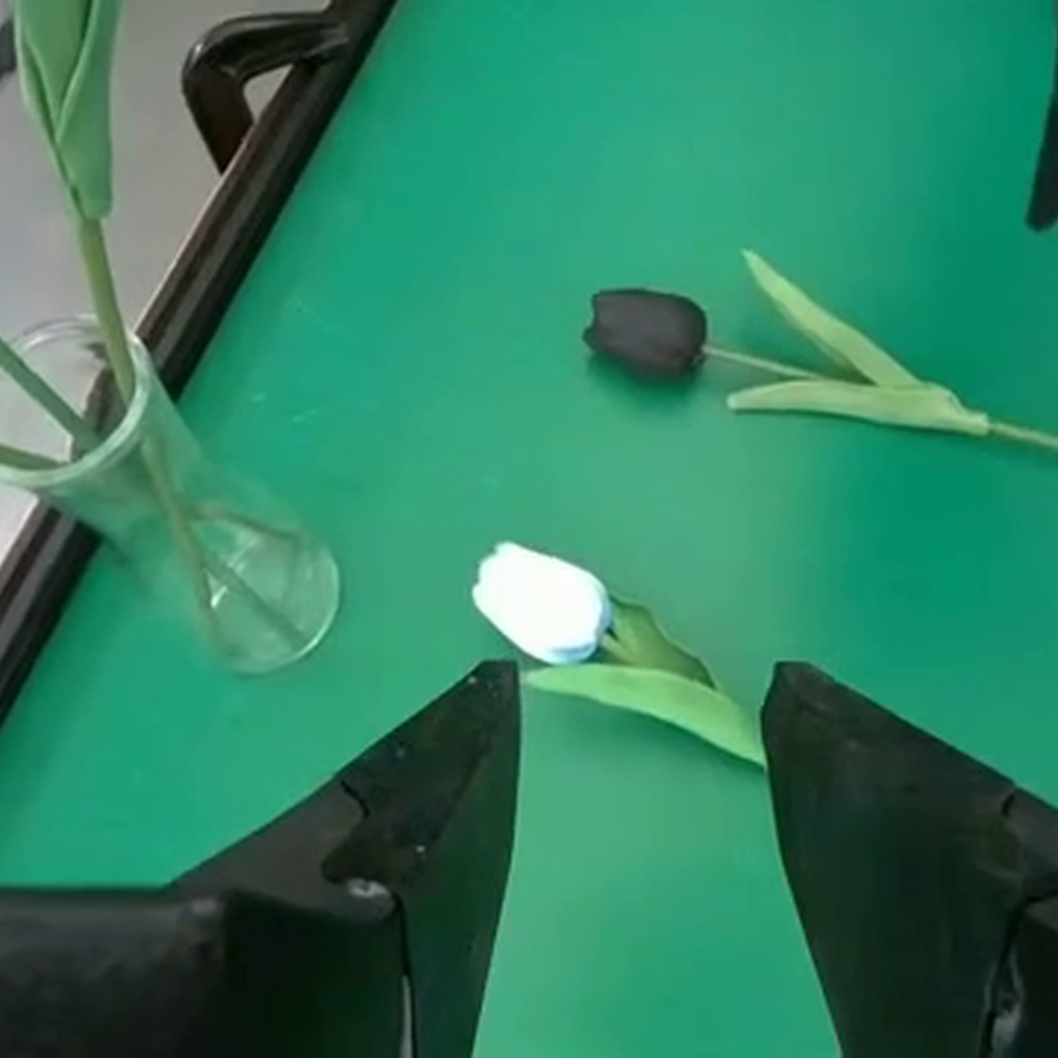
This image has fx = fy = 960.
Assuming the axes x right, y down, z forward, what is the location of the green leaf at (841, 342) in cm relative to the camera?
[11.0, -7.7, 37.3]
